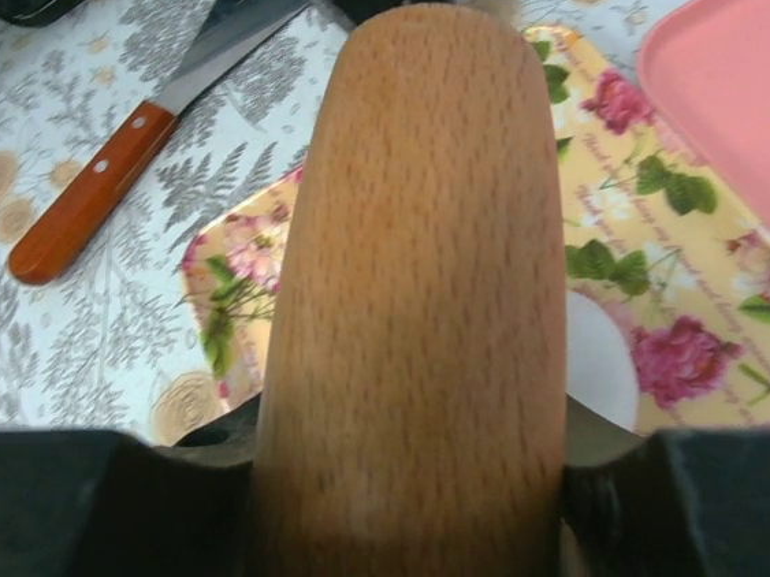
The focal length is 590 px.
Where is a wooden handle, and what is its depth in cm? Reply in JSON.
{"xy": [409, 460], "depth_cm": 5.6}
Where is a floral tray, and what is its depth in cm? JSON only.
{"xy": [715, 341], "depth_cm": 21.6}
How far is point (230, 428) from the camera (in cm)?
8.2
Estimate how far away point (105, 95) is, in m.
0.354
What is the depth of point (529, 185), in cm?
6.7
